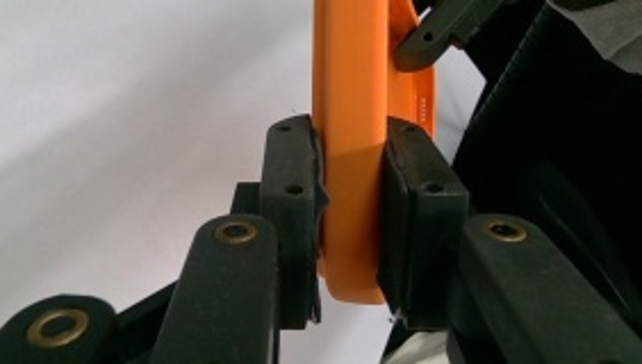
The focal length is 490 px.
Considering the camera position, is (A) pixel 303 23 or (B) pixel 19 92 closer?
(B) pixel 19 92

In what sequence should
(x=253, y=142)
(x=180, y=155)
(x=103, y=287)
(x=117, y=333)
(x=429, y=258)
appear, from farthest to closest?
(x=253, y=142)
(x=180, y=155)
(x=103, y=287)
(x=429, y=258)
(x=117, y=333)

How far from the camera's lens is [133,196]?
19.5 centimetres

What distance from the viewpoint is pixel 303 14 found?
1.105 feet

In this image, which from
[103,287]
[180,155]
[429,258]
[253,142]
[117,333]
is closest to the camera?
[117,333]

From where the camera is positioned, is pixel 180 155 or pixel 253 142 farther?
pixel 253 142

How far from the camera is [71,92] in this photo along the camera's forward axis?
0.634 ft

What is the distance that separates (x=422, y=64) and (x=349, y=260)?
8.9 centimetres

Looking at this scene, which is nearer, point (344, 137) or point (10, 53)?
point (344, 137)

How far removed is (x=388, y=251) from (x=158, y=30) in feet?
0.624

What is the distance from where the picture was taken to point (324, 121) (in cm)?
10.4

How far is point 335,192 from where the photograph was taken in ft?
0.332

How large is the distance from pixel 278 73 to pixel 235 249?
0.763ft

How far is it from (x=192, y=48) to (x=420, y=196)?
0.657 feet

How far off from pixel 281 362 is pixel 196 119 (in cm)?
11.7

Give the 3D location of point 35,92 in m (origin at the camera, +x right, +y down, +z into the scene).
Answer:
(-0.109, -0.034, 0.182)

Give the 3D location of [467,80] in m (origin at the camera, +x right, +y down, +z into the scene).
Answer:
(0.146, -0.101, 0.488)

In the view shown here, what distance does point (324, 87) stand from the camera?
0.339 ft

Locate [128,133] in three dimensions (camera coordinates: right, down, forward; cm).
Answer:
(-8.1, -2.1, 20.4)

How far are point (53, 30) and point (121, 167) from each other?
0.211ft

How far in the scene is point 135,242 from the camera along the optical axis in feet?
0.619

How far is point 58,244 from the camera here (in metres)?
0.169

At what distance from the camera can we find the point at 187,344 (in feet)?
0.177
